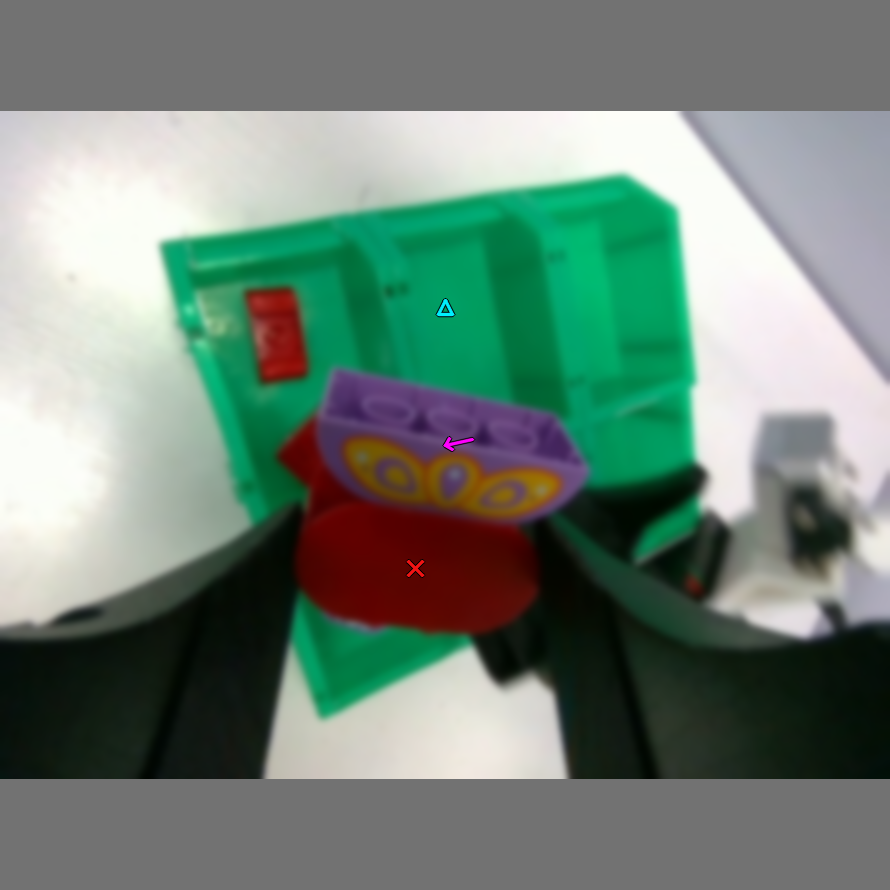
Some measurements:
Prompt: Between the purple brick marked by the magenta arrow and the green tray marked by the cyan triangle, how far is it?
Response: Roughly 33.2cm in a straight line.

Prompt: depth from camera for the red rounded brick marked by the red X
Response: Looks like 13.7cm.

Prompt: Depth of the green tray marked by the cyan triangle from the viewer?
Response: I'd estimate 42.6cm.

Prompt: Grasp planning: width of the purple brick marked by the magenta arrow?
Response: Close to 3.0cm.

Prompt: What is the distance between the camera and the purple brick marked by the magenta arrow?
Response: Looks like 11.2cm.

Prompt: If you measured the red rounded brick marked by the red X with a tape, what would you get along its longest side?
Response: About 6.3cm, I think.

